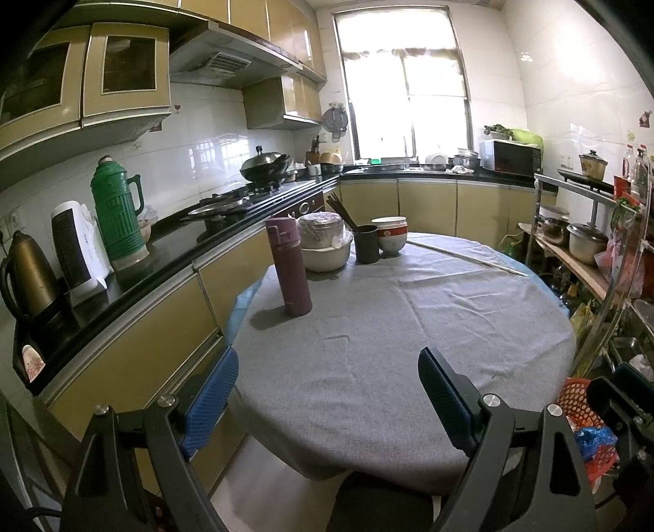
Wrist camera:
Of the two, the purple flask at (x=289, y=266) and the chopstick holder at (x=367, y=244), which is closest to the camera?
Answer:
the purple flask
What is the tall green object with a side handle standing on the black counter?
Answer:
A thermos jug
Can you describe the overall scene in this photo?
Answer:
This is a kitchen with yellowish cabinets, black countertops and white tiled walls, lit by a bright window at the back. A cloth-covered table stands in the middle with bowls and other items on it, and a metal shelf on the right holds pots and bottles. Black gripper parts show along the bottom edge.
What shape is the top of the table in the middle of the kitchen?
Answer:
Round
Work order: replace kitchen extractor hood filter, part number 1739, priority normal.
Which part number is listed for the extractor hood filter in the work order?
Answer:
1739
